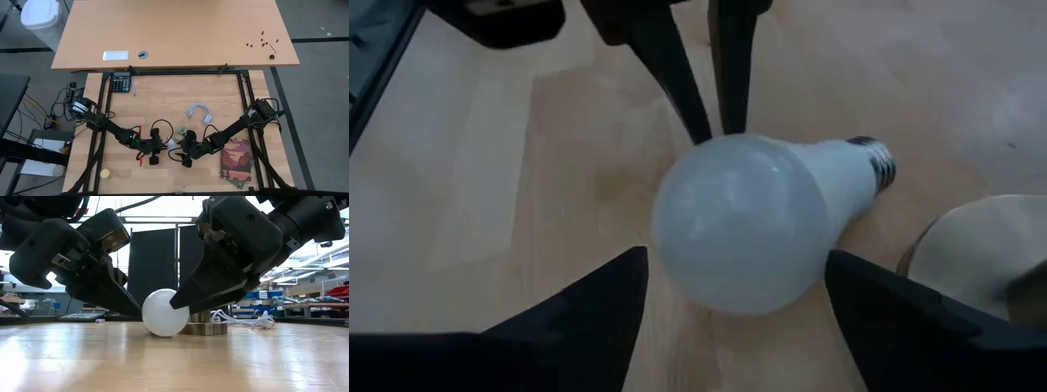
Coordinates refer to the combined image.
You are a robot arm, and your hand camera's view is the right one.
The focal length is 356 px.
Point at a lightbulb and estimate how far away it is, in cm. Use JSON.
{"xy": [748, 217], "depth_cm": 9.8}
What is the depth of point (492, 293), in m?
0.16
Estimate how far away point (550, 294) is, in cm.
15.4
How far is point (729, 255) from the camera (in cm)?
9.9
